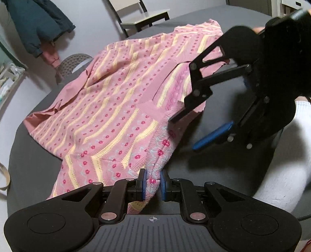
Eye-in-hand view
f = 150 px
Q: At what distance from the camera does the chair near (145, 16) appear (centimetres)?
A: 116.8 centimetres
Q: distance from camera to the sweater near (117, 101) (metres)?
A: 0.323 metres
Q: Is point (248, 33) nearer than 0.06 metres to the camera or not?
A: No
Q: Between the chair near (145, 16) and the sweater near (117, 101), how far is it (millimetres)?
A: 1301 millimetres
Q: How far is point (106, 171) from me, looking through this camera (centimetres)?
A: 21.8 centimetres
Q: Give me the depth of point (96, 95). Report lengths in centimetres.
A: 37.4 centimetres
